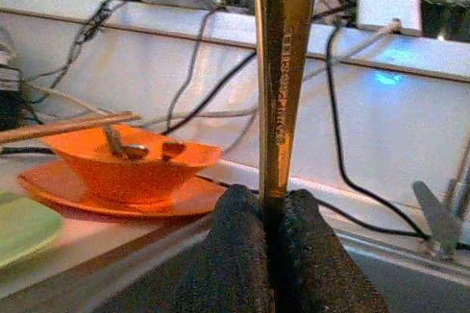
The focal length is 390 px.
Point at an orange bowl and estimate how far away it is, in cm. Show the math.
Location: (144, 181)
Edge pixels: (49, 146), (188, 179)
Span in the image = √((188 − 49)² + (179 − 146)²) = 143 px
Physical span ≈ 13.7 cm
Distance from the camera = focal length × physical span ÷ span in the image = 390 × 13.7 ÷ 143 = 37.4 cm
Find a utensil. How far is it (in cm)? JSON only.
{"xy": [82, 124], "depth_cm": 29.0}
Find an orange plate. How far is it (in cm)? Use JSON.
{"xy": [52, 181], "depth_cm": 40.1}
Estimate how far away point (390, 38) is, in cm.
44.2
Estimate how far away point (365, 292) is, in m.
0.064
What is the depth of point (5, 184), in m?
0.390
